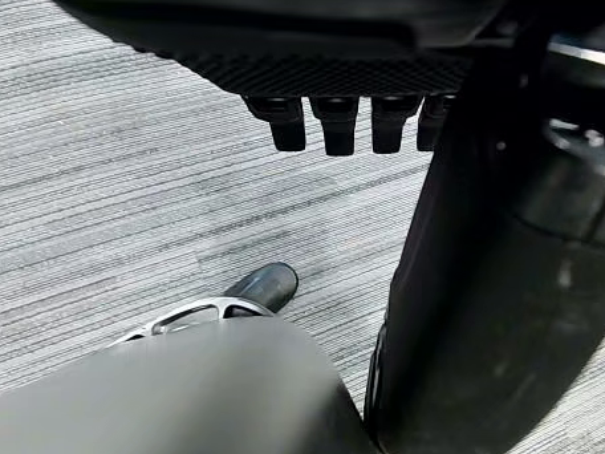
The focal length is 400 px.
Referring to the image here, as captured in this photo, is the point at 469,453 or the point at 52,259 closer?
the point at 469,453

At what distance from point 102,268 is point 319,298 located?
28.7cm

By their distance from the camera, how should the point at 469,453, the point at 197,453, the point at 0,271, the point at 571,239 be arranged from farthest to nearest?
1. the point at 0,271
2. the point at 197,453
3. the point at 469,453
4. the point at 571,239

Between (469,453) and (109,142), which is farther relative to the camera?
(109,142)

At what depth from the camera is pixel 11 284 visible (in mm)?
574

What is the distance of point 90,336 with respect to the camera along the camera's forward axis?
57.3 cm

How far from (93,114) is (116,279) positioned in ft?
0.735

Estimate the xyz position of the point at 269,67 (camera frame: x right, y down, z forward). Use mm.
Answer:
(-6, -28, 72)

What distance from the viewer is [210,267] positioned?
23.02 inches

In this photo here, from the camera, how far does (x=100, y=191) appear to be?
584mm

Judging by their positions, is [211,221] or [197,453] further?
[211,221]

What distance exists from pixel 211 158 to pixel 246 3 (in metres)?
0.564

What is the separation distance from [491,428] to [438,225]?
1.41 inches

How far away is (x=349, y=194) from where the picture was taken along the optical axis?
609 mm

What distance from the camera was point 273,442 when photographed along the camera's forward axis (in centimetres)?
10.5

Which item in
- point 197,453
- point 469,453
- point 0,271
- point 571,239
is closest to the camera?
point 571,239

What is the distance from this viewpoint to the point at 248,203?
0.596 metres

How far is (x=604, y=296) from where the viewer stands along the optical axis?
0.042 meters

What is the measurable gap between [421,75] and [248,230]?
0.538 metres

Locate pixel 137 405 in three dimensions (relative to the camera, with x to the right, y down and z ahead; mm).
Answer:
(-47, 52, 129)

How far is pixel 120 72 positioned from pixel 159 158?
133 millimetres

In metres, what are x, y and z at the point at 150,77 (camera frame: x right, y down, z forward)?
(-0.210, -0.211, 0.601)

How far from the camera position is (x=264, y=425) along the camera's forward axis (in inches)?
4.39
